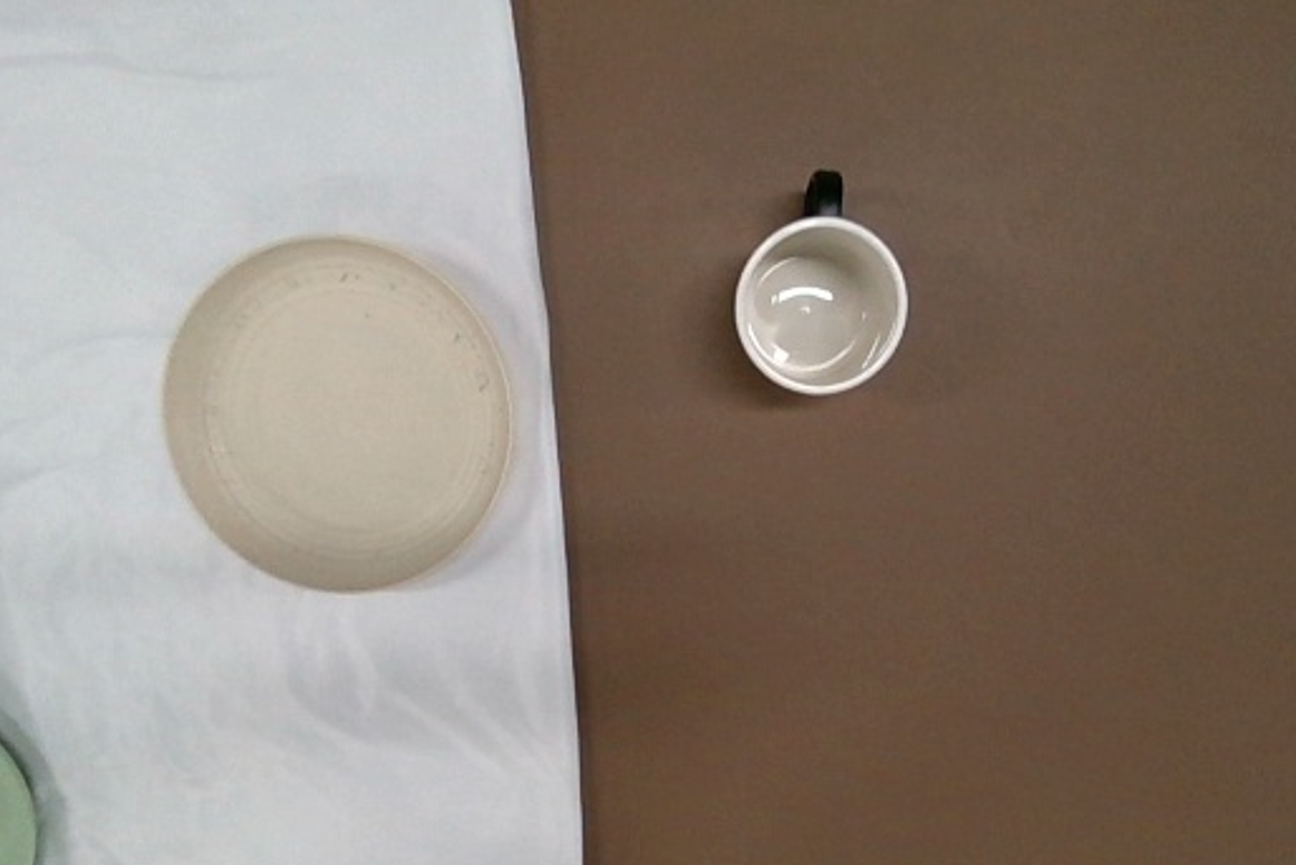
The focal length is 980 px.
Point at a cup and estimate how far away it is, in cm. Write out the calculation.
Position in the image: (820, 301)
Opposite edges: (762, 245), (896, 348)
Size in the image = √((896 - 762)² + (348 - 245)²) = 169 px
Real size ≈ 10.0 cm
Distance from the camera = focal length · real size / size in the image = 980 · 10.0 / 169 = 58.0 cm
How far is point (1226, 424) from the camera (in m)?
0.625
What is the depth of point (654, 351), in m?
0.631
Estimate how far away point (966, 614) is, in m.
0.655
